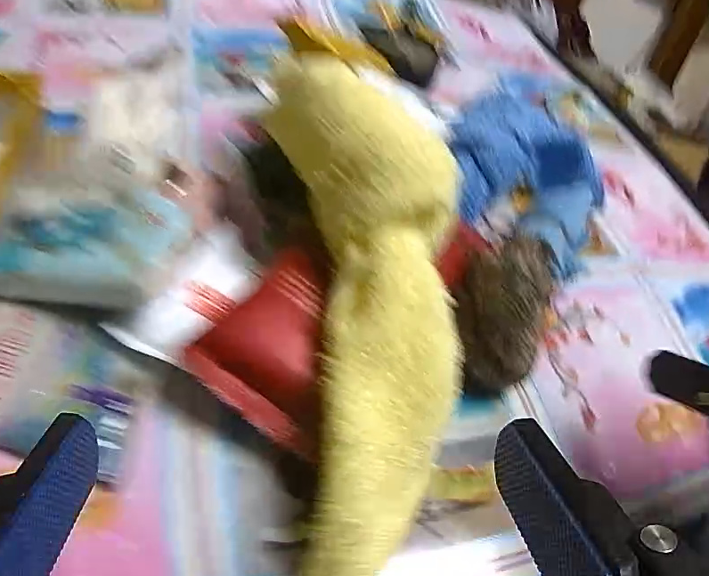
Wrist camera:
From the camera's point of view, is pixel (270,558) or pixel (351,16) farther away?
My answer is pixel (351,16).
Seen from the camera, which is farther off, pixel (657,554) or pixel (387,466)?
It's pixel (387,466).
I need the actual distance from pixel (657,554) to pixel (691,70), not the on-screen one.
Roughly 272.4 cm in a straight line.
